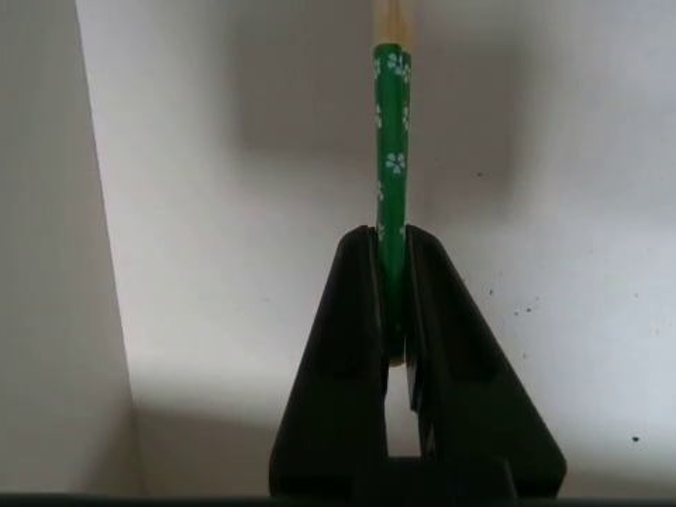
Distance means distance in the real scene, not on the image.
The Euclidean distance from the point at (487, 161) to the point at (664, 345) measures 9.4 centimetres.
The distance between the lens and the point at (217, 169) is 17.2 centimetres.
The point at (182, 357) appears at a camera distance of 20.8 centimetres.
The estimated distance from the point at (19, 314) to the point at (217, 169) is 8.0 centimetres.
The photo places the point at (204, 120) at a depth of 16.5 centimetres.
